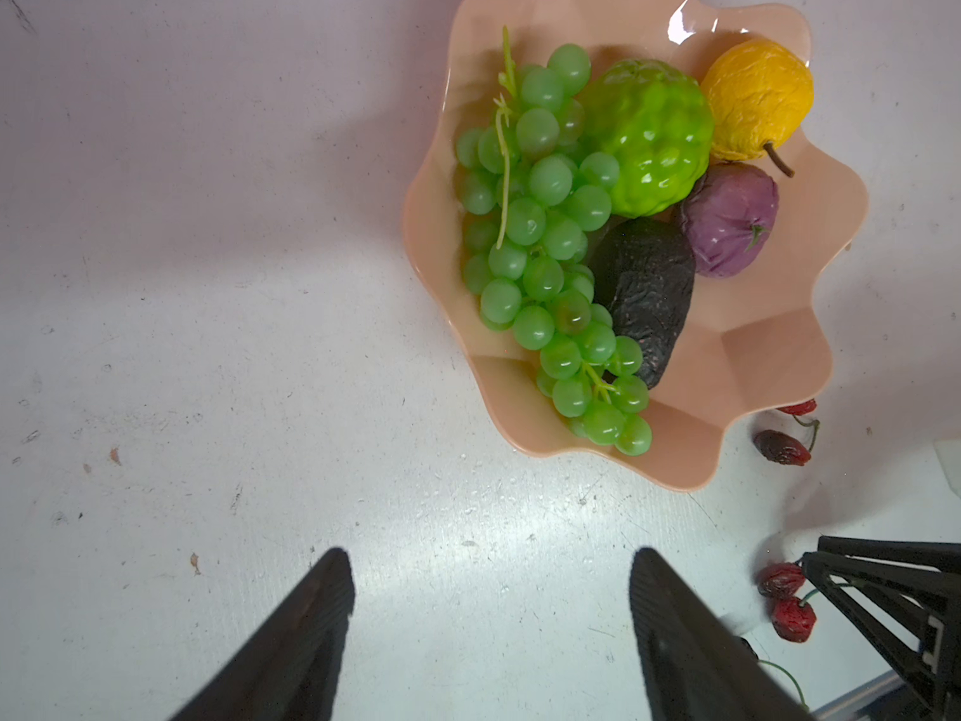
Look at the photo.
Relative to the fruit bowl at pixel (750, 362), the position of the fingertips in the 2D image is lower.
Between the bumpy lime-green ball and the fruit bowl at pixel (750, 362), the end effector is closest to the bumpy lime-green ball.
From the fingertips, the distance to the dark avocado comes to 17 centimeters.
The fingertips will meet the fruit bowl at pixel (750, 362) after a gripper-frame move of 16 centimeters to the right, 4 centimeters down and 15 centimeters forward.
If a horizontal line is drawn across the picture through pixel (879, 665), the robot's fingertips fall above it.
